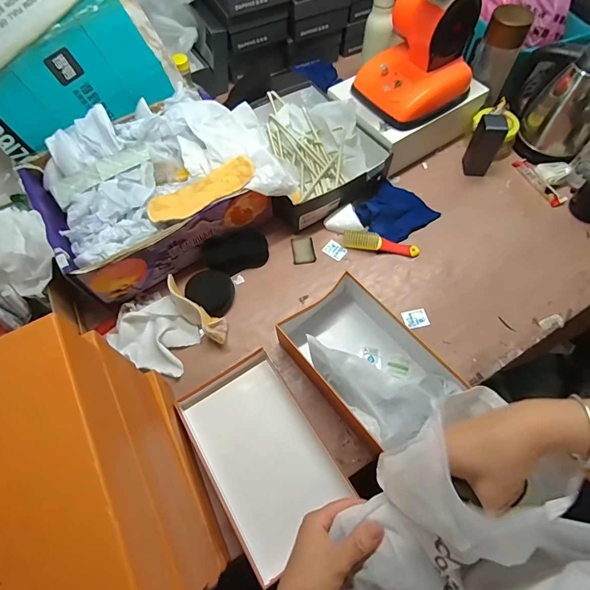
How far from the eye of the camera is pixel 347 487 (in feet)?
1.89

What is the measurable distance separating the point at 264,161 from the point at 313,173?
0.19m

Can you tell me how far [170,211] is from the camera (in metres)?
0.67

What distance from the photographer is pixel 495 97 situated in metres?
0.89

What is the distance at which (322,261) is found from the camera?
778 mm

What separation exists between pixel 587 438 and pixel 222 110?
714 millimetres

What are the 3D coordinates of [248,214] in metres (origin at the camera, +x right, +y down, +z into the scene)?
(-0.093, -0.163, 0.755)

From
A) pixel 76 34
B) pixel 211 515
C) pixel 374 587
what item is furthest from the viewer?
pixel 76 34

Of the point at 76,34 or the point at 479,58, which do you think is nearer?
the point at 76,34

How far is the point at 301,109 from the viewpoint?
88.9cm

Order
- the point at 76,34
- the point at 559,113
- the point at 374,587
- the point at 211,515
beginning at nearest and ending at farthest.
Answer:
1. the point at 374,587
2. the point at 211,515
3. the point at 76,34
4. the point at 559,113

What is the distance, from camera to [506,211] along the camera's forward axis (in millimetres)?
824

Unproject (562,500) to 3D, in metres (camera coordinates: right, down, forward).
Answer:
(0.221, 0.169, 0.316)

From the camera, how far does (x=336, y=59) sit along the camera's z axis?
41.63 inches

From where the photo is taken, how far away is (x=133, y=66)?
28.77 inches

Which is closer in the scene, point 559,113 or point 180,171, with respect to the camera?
point 180,171

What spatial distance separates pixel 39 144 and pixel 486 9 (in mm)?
1053

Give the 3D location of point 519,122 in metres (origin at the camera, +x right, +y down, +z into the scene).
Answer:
(0.513, -0.395, 0.844)

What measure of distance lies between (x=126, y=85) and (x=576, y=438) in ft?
2.92

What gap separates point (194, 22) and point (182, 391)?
0.91 metres

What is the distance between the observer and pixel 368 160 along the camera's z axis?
2.802 ft

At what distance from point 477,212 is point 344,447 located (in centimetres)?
57.9
